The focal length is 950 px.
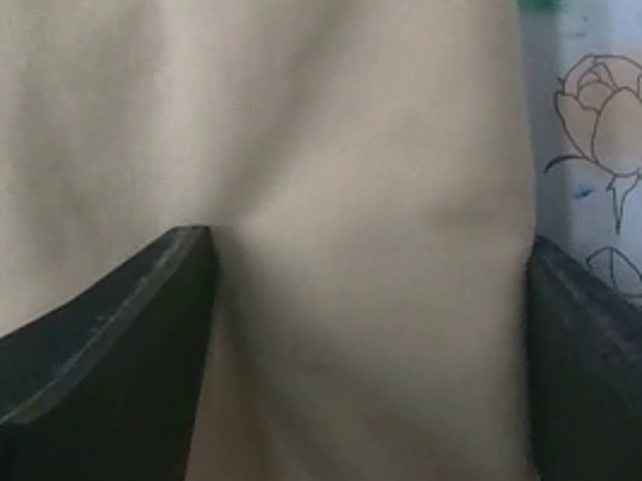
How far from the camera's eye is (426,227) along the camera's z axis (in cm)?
13.8

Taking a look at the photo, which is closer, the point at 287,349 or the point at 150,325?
the point at 150,325

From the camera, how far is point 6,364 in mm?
93

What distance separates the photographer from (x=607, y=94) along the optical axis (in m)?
0.143

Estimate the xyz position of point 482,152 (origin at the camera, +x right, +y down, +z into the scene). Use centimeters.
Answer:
(2.3, -1.3, 13.5)

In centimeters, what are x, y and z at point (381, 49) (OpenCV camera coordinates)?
(0.9, -2.8, 13.6)

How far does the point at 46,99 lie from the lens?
0.492 ft

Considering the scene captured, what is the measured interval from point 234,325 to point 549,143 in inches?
2.27

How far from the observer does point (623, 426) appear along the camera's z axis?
85 mm

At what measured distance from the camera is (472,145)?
0.442 feet

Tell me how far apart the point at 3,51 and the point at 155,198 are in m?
0.033

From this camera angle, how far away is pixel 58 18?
0.148 metres

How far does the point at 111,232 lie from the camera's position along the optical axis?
15.4 centimetres

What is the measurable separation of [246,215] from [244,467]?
0.136 ft

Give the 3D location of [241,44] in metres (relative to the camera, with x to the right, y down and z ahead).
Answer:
(-0.012, -0.029, 0.140)

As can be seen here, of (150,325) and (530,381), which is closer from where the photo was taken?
(150,325)

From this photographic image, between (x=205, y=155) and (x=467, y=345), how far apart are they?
49 millimetres

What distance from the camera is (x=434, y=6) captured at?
0.133 m

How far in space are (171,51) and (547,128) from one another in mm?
60

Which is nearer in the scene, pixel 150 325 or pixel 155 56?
pixel 150 325

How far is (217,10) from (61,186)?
0.125 feet
